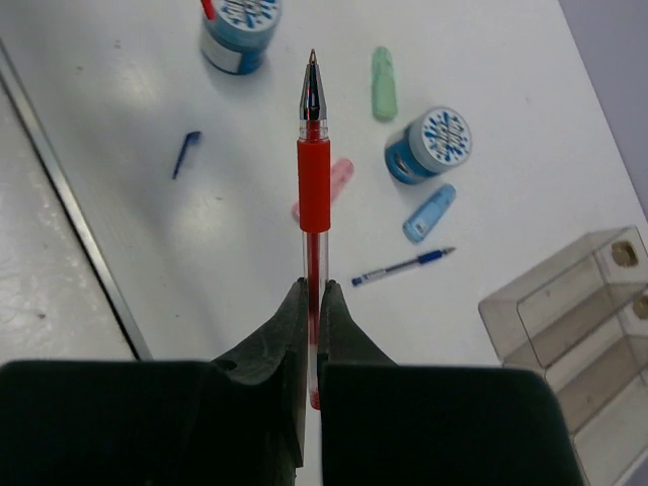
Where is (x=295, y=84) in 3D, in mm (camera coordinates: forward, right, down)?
(413, -39, -162)

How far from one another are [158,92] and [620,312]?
636 mm

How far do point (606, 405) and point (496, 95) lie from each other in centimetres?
43.8

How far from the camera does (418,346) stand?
43.4cm

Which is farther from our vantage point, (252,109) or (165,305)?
(252,109)

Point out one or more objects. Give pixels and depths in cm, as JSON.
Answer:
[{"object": "blue pen", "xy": [403, 267], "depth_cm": 43.7}, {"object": "pink clip", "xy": [339, 177], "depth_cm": 41.1}, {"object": "blue clip", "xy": [428, 211], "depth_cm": 44.3}, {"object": "red pen", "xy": [314, 172], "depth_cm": 12.0}, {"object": "green clip", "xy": [383, 84], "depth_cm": 44.1}]

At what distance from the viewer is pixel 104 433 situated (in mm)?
30

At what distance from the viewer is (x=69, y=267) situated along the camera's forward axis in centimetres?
32.0

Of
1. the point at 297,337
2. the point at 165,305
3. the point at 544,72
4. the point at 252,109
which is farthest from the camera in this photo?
the point at 544,72

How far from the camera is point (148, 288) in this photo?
34.1cm

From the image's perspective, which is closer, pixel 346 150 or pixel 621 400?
pixel 346 150

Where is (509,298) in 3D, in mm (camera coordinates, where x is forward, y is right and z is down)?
(440, 197, 65)

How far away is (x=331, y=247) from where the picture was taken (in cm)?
40.8

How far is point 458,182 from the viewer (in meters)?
0.479

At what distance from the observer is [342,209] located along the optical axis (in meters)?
0.418

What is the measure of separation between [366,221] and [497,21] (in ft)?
1.157

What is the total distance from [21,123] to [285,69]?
23.7cm

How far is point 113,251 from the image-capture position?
1.097 feet
